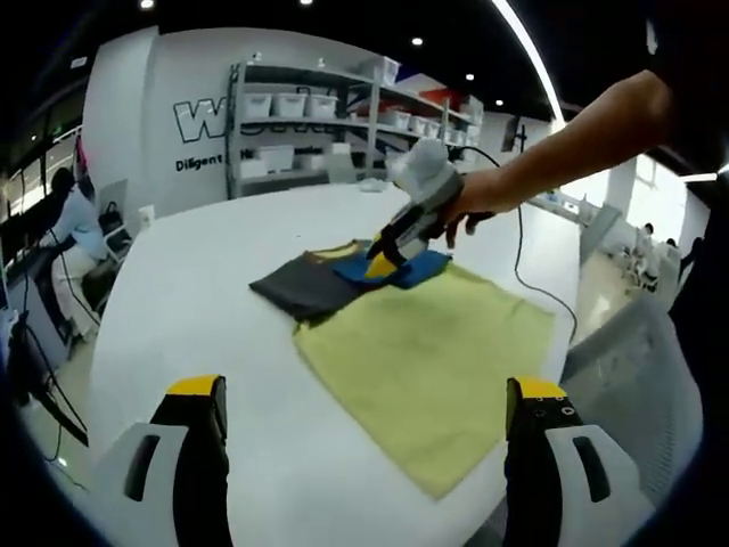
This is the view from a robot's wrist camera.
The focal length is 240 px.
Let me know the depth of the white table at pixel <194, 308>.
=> ~1.0 ft.
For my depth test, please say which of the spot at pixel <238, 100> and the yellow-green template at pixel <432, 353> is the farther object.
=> The spot at pixel <238, 100>.
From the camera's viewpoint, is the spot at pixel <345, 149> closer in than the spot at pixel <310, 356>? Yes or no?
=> No.
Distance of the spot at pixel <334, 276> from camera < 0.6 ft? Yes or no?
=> No.
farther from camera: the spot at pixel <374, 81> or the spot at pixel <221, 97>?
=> The spot at pixel <374, 81>.
